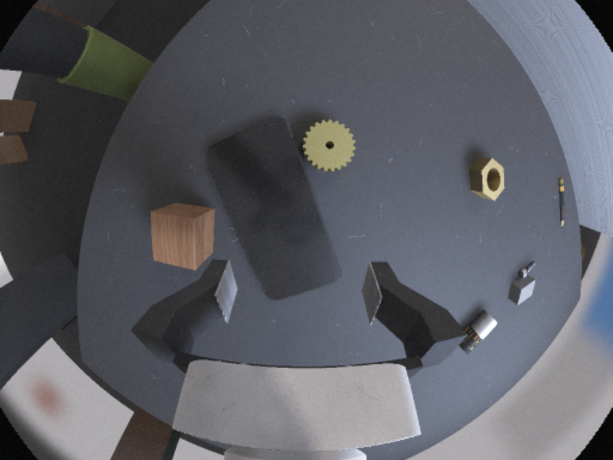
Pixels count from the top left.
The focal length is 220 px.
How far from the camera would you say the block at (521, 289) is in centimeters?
20 centimeters
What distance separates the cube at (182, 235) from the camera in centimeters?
15 centimeters
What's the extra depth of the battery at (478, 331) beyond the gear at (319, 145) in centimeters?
6 centimeters
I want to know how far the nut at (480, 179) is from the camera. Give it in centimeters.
17 centimeters
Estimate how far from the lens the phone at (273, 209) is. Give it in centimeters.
18 centimeters
